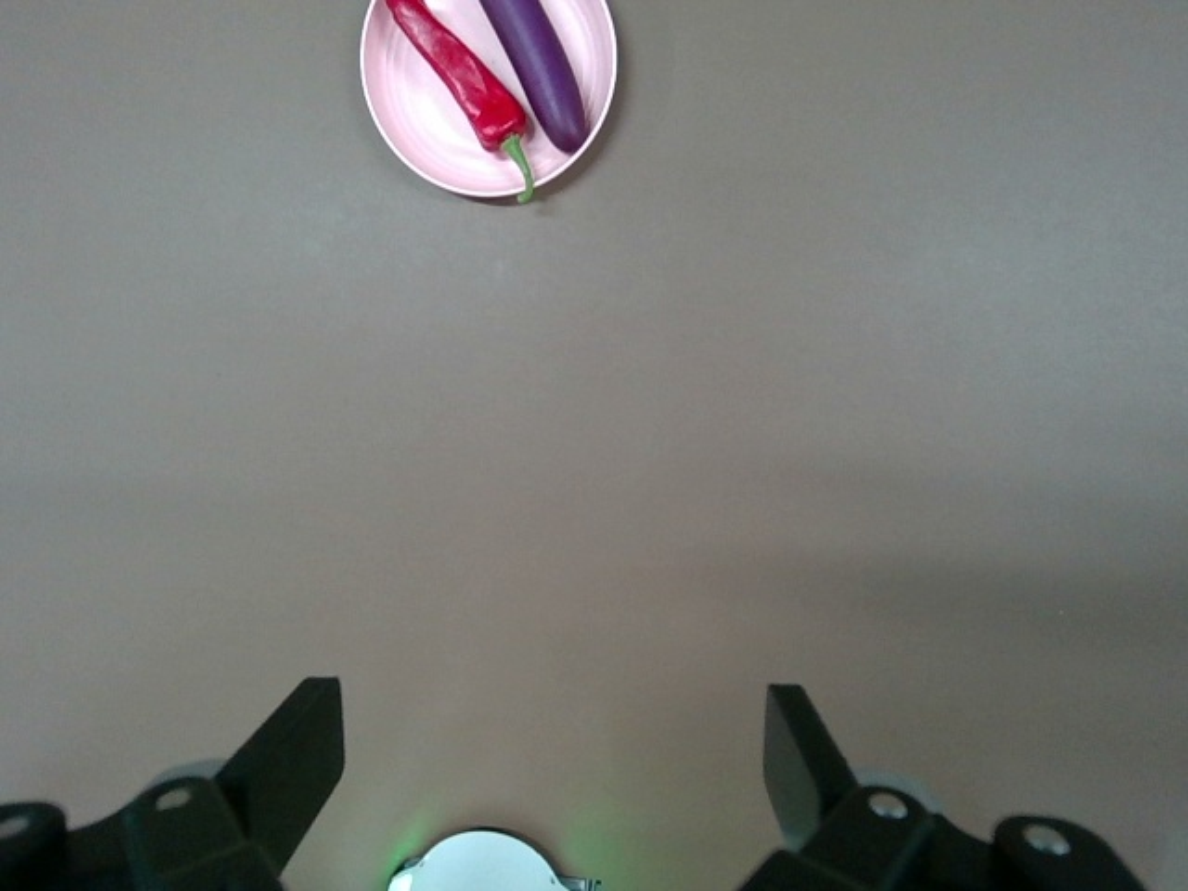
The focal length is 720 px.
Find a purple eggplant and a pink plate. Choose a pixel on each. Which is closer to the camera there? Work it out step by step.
Purple eggplant: pixel (526, 32), depth ≈ 51.8 cm
Pink plate: pixel (418, 119), depth ≈ 57.3 cm
Depths: 51.8 < 57.3
Closer to the camera: purple eggplant
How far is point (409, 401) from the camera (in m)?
0.619
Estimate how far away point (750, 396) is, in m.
0.604
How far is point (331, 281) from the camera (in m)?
0.605
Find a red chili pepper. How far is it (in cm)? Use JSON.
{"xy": [496, 116], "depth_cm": 53.9}
